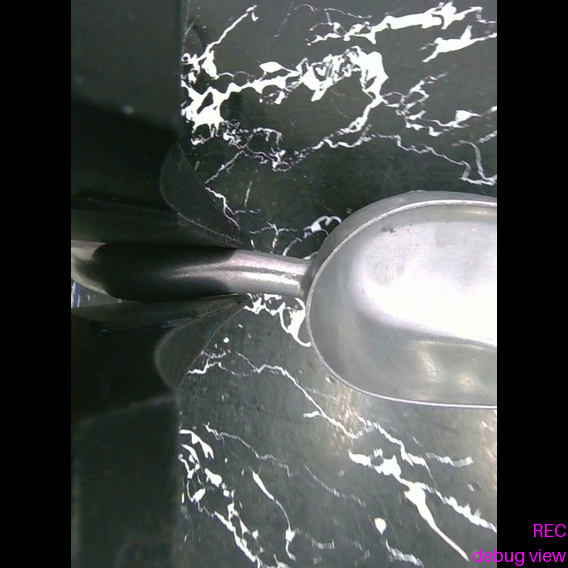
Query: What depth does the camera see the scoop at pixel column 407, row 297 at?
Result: 132 mm.
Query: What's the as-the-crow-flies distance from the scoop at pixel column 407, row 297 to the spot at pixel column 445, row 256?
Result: 20 mm.
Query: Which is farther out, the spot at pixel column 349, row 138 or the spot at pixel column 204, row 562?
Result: The spot at pixel column 204, row 562.
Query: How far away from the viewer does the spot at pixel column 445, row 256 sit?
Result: 126 mm.
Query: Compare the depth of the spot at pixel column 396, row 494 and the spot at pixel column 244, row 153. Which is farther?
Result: The spot at pixel column 244, row 153.
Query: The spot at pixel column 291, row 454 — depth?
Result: 203 mm.
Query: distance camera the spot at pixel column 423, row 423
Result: 168 mm.
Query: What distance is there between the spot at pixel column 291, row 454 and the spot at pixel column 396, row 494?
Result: 60 mm.
